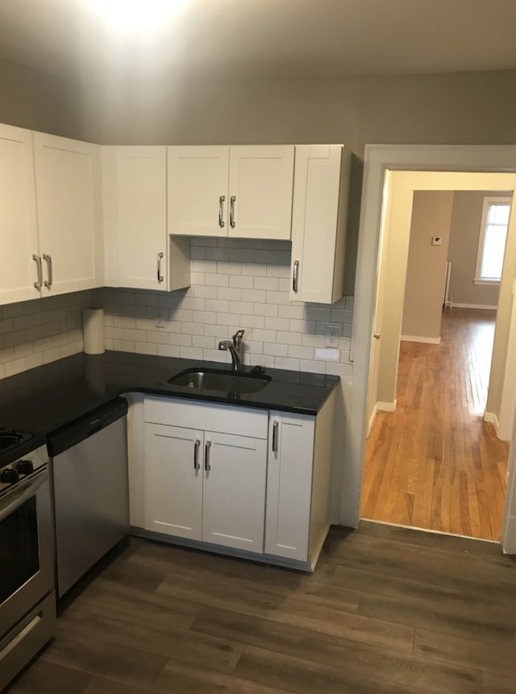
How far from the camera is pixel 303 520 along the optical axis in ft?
9.72

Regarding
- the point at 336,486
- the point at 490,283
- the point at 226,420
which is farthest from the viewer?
the point at 490,283

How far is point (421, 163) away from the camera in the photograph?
3027mm

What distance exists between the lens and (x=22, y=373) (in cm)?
324

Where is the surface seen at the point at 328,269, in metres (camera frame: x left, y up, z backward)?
(-0.37, 0.40, -2.98)

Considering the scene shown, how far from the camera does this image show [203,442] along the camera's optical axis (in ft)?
10.0

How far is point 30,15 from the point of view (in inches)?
91.1

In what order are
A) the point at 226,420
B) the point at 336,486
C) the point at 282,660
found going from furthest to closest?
the point at 336,486
the point at 226,420
the point at 282,660

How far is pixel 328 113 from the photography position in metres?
3.12

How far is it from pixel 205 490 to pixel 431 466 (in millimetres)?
2170

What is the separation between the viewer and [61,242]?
3000 mm

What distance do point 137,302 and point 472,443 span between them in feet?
10.3

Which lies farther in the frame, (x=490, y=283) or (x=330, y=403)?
(x=490, y=283)

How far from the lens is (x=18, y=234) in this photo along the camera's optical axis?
8.82ft

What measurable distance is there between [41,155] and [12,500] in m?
1.63

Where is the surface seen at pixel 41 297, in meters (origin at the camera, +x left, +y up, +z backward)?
(1.08, 0.25, -2.87)

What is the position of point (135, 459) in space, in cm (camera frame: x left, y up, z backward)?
(69, -63, -320)

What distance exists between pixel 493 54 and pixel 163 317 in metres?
2.30

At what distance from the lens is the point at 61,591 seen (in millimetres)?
2645

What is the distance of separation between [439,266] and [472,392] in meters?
2.54

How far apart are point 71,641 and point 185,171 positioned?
2.36 metres

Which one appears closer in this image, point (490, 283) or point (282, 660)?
point (282, 660)

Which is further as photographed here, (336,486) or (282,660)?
(336,486)
